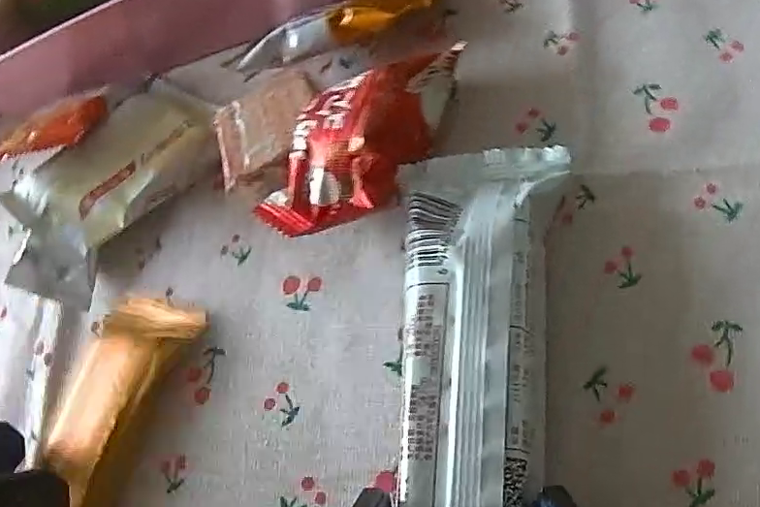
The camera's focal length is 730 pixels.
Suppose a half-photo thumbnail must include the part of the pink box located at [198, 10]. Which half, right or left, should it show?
Left.
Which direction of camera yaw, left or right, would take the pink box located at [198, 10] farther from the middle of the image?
Right.
